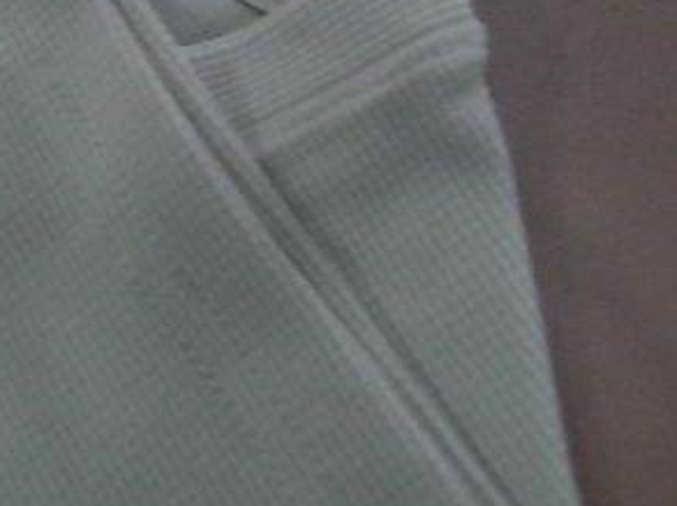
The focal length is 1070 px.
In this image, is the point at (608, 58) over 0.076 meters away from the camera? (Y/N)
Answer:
Y.
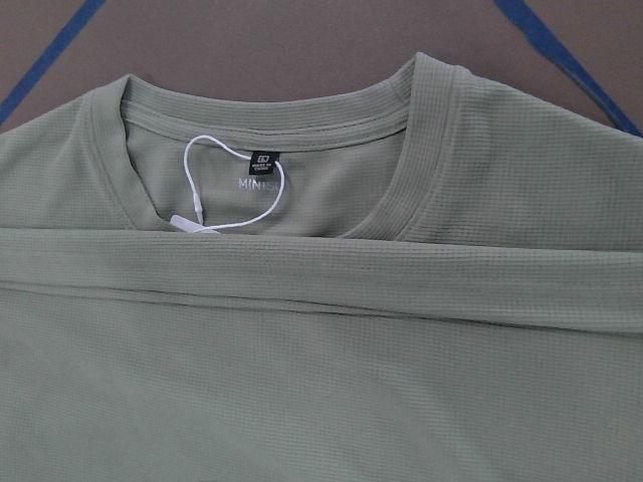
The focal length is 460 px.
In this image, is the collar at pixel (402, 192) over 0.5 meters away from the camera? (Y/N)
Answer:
N.
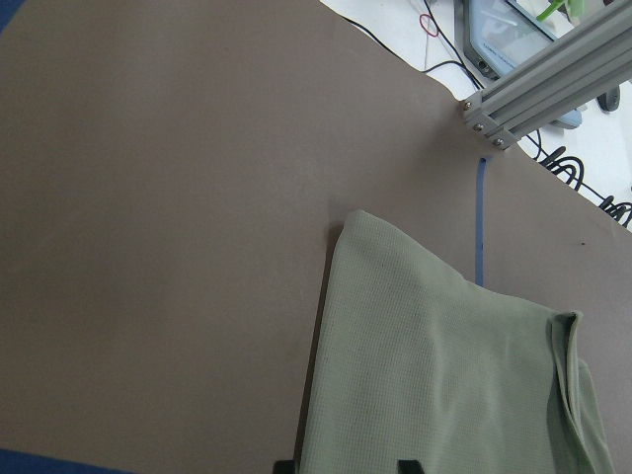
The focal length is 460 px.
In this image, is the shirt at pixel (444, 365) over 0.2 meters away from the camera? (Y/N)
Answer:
Y.
